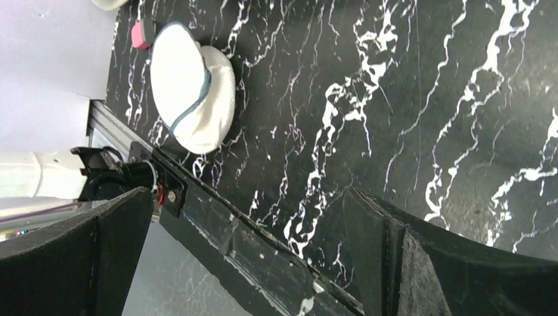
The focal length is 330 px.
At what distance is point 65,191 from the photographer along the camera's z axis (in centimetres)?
47.2

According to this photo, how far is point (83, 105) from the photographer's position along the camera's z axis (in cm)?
76.6

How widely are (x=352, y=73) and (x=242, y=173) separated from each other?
0.686 feet

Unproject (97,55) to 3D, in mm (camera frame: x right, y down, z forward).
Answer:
(-422, -238, 736)

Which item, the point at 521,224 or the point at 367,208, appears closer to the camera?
the point at 367,208

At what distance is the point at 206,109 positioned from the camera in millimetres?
436

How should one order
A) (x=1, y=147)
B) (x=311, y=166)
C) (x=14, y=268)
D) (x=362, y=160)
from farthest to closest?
(x=1, y=147) → (x=311, y=166) → (x=362, y=160) → (x=14, y=268)

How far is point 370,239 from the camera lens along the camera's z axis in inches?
4.57

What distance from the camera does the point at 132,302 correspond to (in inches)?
28.42

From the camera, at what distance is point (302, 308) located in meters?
0.422

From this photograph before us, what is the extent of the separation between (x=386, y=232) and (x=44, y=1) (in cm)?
79.4

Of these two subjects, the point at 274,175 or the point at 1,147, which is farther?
the point at 1,147

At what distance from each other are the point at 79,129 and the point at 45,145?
0.080 metres

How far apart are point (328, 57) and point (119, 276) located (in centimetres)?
32.6

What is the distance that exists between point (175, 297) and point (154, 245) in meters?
0.108

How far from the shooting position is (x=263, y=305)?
46.1 cm

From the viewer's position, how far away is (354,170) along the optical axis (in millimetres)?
363

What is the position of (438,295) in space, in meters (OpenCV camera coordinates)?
(0.036, 0.031, 0.074)

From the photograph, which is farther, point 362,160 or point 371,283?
point 362,160

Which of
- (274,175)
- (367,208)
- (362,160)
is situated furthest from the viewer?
(274,175)

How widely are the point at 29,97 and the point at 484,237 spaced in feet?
2.744

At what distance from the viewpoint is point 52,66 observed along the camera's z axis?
0.681m

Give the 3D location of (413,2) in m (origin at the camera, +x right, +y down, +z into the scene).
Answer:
(0.128, -0.148, 0.315)
